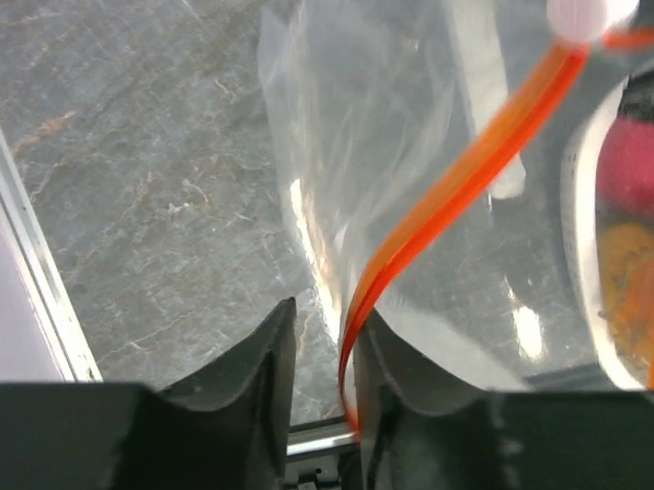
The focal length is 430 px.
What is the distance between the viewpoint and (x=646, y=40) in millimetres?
325

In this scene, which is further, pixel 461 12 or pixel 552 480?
pixel 461 12

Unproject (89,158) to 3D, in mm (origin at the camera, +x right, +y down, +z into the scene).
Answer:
(-206, -75, 372)

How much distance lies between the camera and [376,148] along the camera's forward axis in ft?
1.156

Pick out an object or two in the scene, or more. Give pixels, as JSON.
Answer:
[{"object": "zipper", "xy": [454, 184]}]

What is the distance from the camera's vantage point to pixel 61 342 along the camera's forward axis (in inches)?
17.02

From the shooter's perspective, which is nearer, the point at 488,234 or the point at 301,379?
the point at 488,234

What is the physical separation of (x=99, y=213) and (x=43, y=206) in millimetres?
53

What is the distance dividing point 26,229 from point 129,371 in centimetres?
16.2

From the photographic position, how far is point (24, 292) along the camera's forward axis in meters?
0.433

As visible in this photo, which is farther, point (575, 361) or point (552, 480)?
point (575, 361)

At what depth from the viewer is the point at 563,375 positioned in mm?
380

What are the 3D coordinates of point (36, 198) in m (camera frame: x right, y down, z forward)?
(-0.260, -0.041, 0.382)

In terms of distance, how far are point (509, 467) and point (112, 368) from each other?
1.476 feet

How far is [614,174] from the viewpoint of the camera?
0.928 ft

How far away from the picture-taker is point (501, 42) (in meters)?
0.332

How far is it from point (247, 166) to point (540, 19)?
0.842ft

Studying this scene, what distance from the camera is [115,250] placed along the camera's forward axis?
0.387 meters
